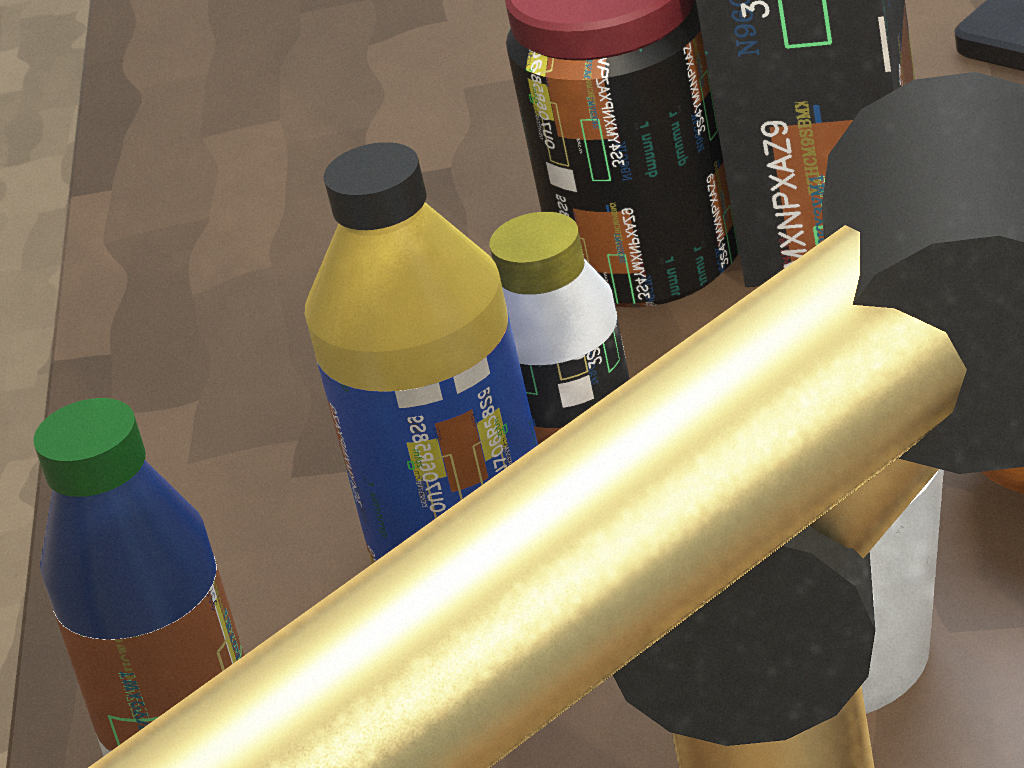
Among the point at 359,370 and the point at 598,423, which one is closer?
the point at 598,423

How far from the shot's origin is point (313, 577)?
1.08 metres

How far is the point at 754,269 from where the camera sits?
1.17m

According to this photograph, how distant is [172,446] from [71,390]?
6.3cm

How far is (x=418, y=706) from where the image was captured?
0.66m

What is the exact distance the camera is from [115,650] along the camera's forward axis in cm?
93.9

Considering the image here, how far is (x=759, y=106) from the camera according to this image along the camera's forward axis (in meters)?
1.13

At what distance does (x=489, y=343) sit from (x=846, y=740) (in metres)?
0.24

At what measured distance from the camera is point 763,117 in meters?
1.13

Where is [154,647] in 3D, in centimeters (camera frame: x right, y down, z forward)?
(-10.5, 7.7, 93.9)

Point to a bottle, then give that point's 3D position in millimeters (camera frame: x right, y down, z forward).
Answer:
[127,572], at (-111, 55, 926)

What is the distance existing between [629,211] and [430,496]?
0.17 metres

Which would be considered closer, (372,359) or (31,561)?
(372,359)

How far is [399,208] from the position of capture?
98.4 cm

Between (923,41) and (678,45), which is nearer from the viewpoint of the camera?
(678,45)

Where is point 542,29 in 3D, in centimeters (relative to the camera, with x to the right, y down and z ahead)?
(1.1, -12.4, 111.7)

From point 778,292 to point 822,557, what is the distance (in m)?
0.07

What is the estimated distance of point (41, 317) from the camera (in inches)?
96.47
